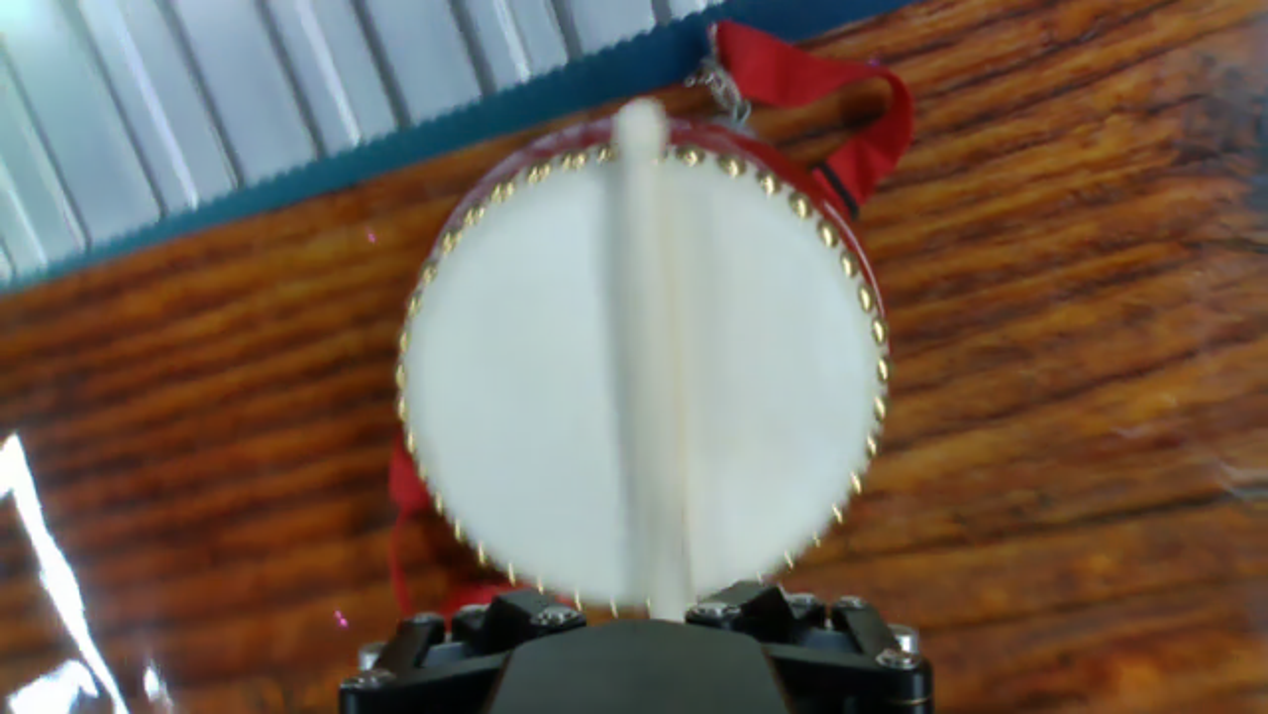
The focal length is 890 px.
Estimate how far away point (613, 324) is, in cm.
28.8
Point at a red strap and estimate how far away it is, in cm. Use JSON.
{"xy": [785, 78], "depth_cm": 35.0}
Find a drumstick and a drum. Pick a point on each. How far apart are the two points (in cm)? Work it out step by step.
Drumstick: at (644, 266), depth ~ 28.3 cm
Drum: at (644, 365), depth ~ 29.1 cm
Difference in the image plane ~ 3.1 cm
Depth difference = 29.1 - 28.3 = 0.8 cm
Straight-line distance = sqrt(difference in the image plane**2 + depth difference**2) = sqrt(3.1**2 + 0.8**2) = 3.2 cm
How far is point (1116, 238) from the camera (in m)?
0.39
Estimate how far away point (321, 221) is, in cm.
40.0
